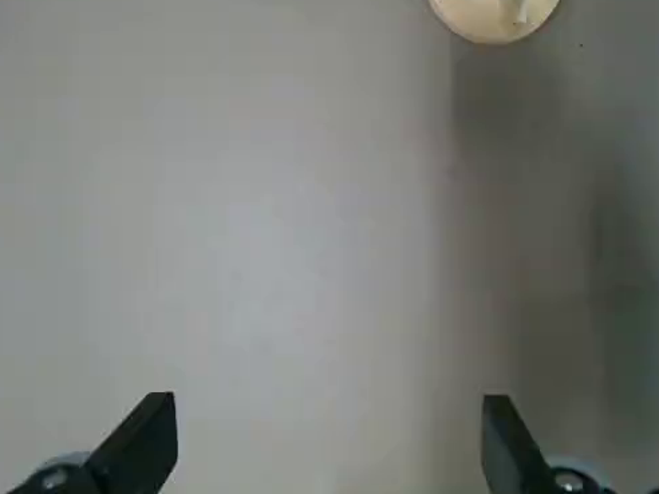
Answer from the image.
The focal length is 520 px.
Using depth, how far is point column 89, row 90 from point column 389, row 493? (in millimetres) 615mm
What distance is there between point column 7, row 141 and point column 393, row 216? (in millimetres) 451mm
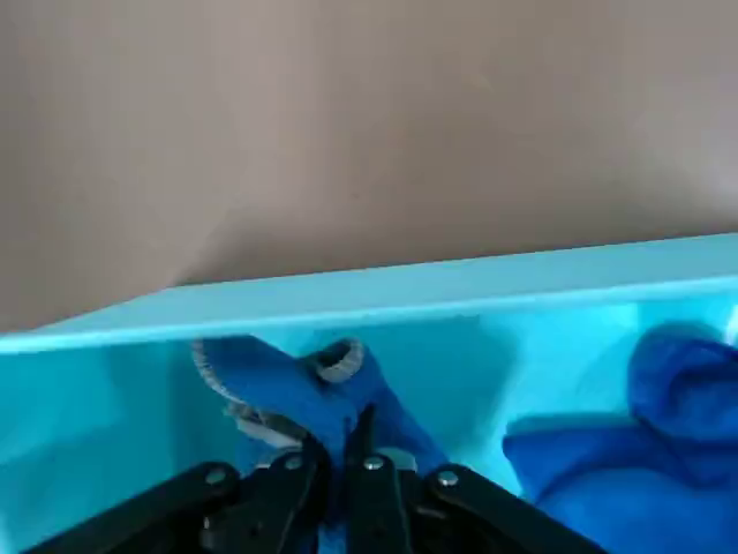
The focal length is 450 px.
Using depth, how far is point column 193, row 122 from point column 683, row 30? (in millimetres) 215mm
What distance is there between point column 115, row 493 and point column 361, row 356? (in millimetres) 112mm
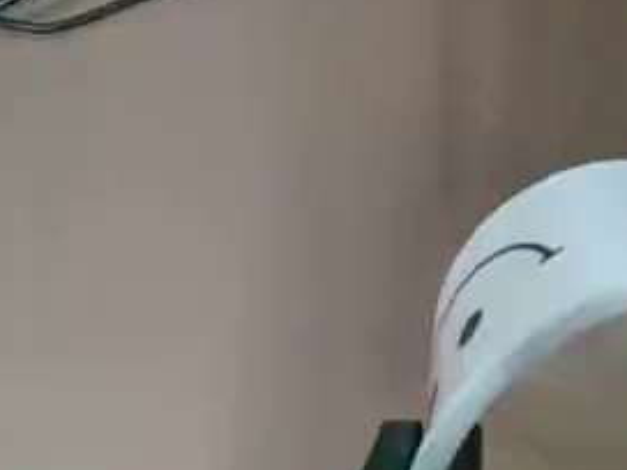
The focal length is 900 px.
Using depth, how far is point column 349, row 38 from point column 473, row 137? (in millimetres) 75mm
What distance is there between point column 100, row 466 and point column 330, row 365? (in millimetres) 99mm
